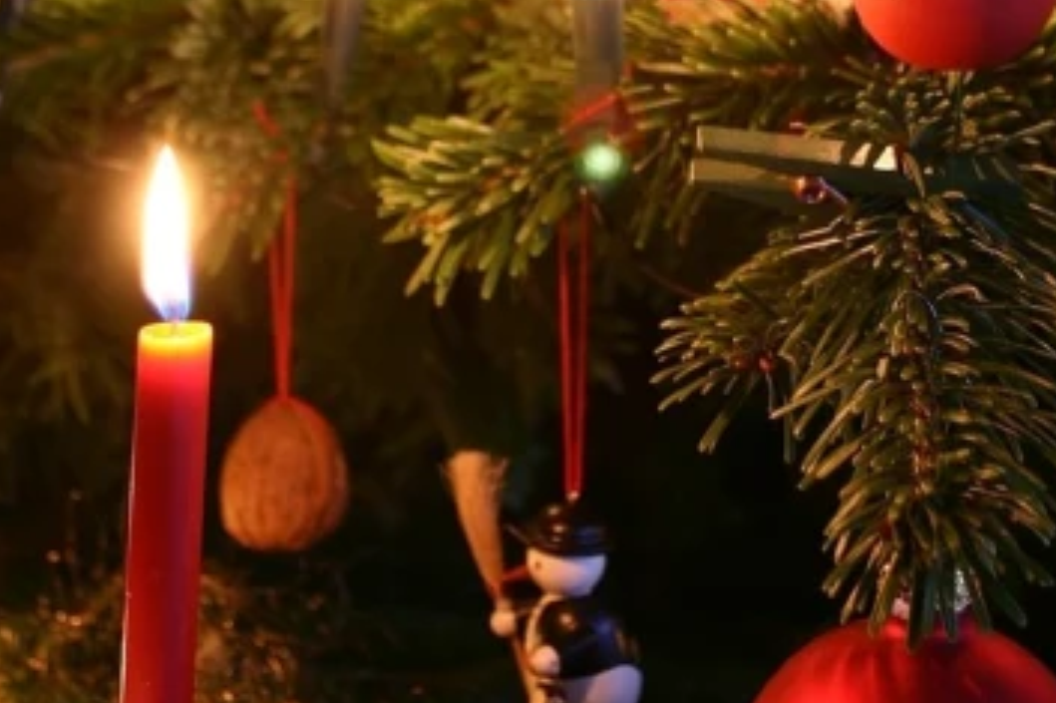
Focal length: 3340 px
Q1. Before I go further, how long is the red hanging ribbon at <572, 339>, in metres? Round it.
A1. 0.07m

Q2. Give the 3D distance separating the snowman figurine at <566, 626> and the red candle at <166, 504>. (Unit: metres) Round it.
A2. 0.14m

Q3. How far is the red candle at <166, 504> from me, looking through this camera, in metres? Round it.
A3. 0.60m

